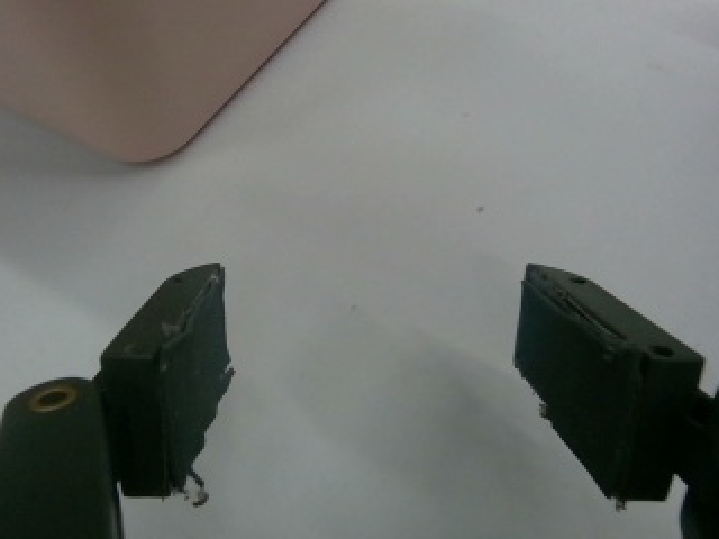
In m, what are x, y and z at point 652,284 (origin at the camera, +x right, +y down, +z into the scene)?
(0.081, 0.004, 0.140)

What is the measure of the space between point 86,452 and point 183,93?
0.388 feet

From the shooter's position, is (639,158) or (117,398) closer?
(117,398)

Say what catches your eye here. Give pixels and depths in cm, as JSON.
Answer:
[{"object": "box", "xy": [102, 68], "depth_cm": 12.1}]

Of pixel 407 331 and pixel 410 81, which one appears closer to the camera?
pixel 407 331

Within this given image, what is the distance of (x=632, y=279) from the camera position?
0.140 meters

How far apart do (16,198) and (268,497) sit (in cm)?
12.3

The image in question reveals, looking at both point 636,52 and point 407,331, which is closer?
point 407,331

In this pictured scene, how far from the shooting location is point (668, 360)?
66mm

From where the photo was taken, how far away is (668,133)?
0.552 ft

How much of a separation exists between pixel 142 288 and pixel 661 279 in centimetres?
14.6

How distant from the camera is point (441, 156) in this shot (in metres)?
0.162

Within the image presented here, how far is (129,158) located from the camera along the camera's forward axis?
149mm

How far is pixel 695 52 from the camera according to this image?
0.189m

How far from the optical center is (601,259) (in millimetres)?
143

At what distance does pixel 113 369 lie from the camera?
0.206 ft

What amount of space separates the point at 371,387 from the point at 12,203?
0.128 meters

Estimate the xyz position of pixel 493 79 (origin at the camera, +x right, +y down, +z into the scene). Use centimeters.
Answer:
(4.8, -6.9, 18.0)
